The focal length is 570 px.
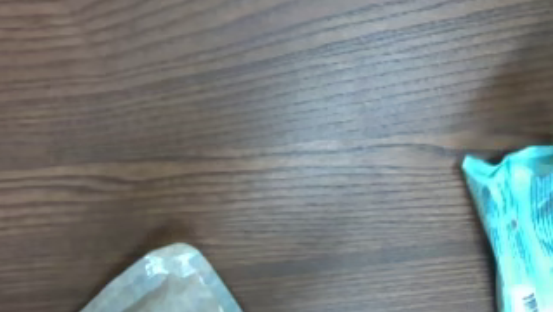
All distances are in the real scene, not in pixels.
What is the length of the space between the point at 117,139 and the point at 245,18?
107 millimetres

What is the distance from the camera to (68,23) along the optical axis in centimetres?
36.2

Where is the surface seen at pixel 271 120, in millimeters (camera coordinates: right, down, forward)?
(-2, -22, 362)

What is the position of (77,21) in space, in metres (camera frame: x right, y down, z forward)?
(-0.114, -0.078, 0.362)

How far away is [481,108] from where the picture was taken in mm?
363

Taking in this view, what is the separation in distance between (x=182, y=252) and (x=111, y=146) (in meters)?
0.076

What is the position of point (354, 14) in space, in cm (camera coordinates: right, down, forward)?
(5.1, -9.1, 36.4)

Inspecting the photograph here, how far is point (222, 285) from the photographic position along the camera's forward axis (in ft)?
1.156

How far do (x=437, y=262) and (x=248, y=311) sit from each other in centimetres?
12.6

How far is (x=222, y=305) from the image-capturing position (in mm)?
349

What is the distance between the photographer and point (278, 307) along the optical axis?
0.361m

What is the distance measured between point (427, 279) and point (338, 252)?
0.063 m

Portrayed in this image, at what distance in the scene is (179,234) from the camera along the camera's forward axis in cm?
36.1

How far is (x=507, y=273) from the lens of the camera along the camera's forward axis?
34.2 centimetres

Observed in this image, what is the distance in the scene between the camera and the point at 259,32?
14.29 inches

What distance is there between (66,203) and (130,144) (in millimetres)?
50

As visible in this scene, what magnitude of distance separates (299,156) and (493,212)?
130mm

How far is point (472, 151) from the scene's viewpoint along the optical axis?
0.363 meters
